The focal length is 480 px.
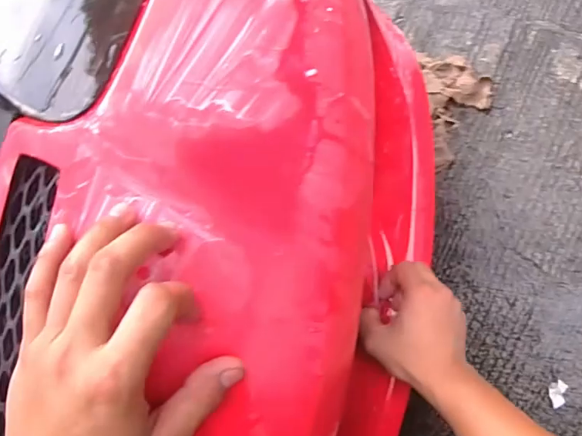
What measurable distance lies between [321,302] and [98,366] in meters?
0.140

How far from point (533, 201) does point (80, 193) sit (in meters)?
0.638

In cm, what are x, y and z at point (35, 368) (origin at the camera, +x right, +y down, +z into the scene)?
(-13.2, 7.4, 20.9)

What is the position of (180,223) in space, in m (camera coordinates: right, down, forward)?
(-0.064, 0.003, 0.272)

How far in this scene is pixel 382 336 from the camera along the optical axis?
0.431 metres

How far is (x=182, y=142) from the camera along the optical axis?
11.08 inches

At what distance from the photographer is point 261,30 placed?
31.2 centimetres

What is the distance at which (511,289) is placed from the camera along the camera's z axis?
0.644m

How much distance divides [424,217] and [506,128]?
1.043ft

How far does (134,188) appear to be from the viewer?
0.892ft

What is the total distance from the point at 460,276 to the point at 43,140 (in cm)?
61.1

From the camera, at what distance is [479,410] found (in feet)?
1.169

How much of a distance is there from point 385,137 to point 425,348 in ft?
0.811

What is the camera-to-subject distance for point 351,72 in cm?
33.7

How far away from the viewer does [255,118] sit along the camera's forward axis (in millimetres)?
295

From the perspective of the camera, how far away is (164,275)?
0.267 meters

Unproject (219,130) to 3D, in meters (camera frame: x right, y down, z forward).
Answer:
(-0.044, -0.054, 0.289)
